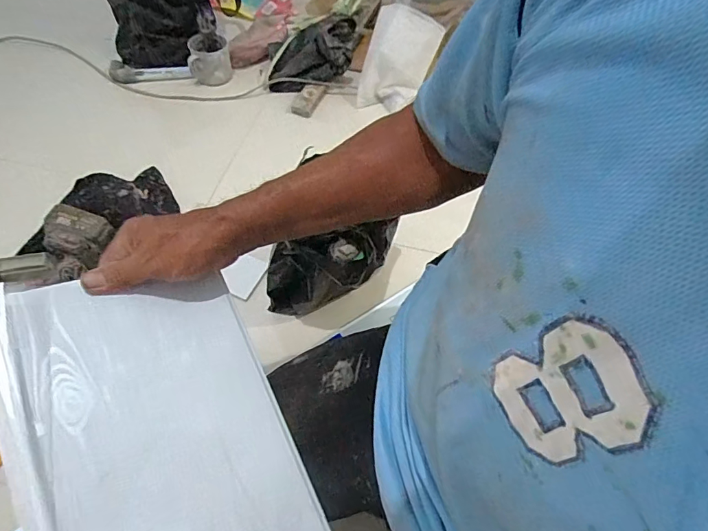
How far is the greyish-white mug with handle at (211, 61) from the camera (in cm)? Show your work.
Endpoints: (204, 34), (204, 85)
True size ~ 13.3 cm
Size in pixels = 85 - 34 = 51 px
Focal length ~ 450 px
Depth = focal length * true size / size in pixels = 450 * 13.3 / 51 = 117.4 cm
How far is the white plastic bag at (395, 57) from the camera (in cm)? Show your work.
Endpoints: (419, 10), (387, 111)
True size ~ 26.6 cm
Size in pixels = sqrt((419 - 387)**2 + (111 - 10)**2) = 106 px
Depth = focal length * true size / size in pixels = 450 * 26.6 / 106 = 112.9 cm
